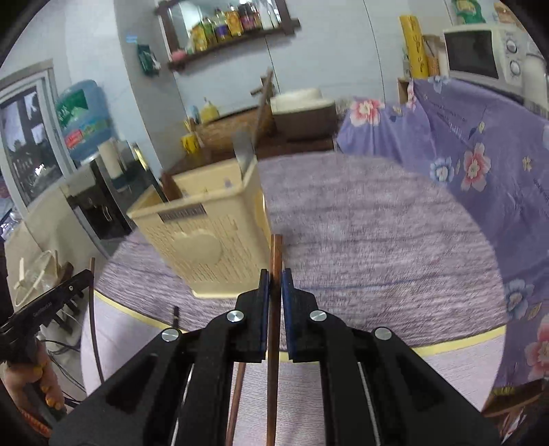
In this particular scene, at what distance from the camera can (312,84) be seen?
95.8 centimetres

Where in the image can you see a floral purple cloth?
(463,137)

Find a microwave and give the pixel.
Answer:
(480, 55)

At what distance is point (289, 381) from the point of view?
162 mm

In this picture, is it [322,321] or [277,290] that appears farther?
[277,290]

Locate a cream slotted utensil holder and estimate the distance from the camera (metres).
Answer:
[206, 226], 0.186 metres

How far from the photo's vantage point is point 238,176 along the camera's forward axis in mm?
224

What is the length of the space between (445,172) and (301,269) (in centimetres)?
73.5

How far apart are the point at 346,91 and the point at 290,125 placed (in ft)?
1.889

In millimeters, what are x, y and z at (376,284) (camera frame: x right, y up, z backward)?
(121, -75, -223)

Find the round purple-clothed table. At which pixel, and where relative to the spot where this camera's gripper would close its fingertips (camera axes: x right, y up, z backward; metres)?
[377, 223], offset (0.159, 0.034, -0.172)

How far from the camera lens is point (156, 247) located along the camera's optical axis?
0.215m

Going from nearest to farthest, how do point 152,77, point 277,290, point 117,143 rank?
point 277,290 → point 117,143 → point 152,77

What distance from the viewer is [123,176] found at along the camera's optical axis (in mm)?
734

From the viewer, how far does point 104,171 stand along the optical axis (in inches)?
27.18

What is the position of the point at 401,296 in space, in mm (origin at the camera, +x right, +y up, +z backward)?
(143, -85, -197)

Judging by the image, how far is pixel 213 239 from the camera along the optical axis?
0.638 feet

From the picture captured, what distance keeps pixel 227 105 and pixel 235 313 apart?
4.099 ft

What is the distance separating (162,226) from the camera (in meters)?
0.191

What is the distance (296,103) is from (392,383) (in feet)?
2.385

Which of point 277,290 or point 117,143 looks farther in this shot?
point 117,143
